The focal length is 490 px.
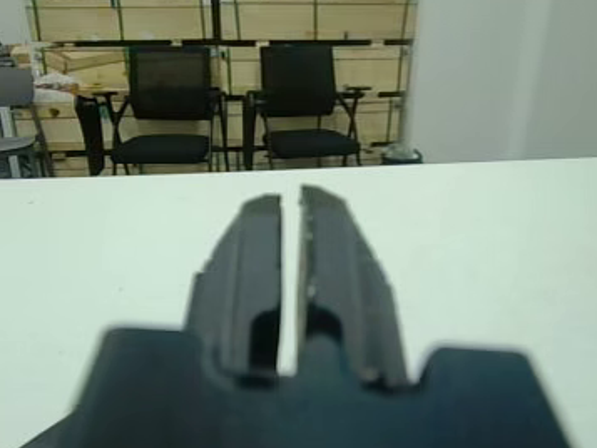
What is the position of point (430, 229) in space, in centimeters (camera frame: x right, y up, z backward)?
(12.1, -0.6, -45.7)

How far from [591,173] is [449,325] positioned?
466mm

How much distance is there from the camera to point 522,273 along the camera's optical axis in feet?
1.231

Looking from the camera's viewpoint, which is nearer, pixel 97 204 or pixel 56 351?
pixel 56 351

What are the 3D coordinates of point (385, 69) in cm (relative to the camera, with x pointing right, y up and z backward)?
(46.8, 83.5, -272.8)

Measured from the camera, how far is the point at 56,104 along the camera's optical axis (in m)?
2.427

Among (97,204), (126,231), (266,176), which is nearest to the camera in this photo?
(126,231)

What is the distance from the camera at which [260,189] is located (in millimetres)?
586

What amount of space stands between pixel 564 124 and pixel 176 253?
269.4 centimetres

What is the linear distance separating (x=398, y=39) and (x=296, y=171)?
7.479ft

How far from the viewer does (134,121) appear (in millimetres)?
2543

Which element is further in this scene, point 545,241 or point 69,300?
point 545,241

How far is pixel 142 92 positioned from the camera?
95.19 inches

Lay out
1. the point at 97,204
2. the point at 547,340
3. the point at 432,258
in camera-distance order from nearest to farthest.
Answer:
the point at 547,340
the point at 432,258
the point at 97,204

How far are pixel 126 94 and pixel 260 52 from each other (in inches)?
28.55

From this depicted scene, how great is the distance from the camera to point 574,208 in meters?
0.519

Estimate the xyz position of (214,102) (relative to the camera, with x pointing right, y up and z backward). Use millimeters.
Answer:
(-425, 614, -2520)

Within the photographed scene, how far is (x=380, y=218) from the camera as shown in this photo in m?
0.489

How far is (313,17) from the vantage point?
8.634ft

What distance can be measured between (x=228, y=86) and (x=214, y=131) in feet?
0.888

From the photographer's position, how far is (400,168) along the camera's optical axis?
0.676m

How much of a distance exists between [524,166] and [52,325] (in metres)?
0.615
